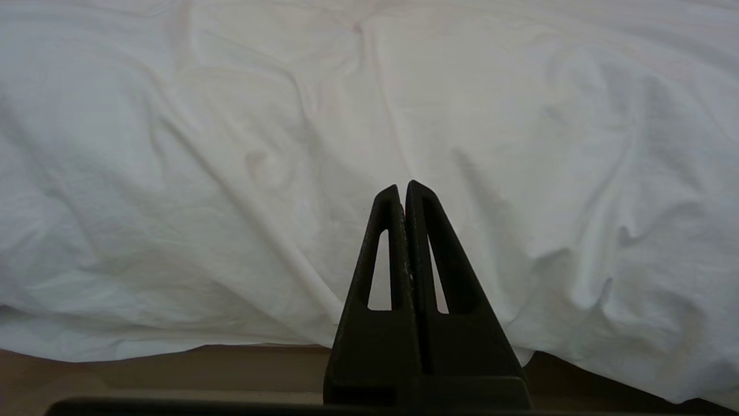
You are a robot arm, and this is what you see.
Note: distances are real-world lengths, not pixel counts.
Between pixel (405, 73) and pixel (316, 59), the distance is 3.9 inches.
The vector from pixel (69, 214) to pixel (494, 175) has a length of 14.4 inches.
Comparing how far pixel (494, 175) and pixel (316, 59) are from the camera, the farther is pixel (316, 59).
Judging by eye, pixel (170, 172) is 11.9 inches from the camera.
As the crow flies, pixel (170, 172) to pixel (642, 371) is 17.0 inches.
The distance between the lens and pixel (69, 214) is 12.9 inches.
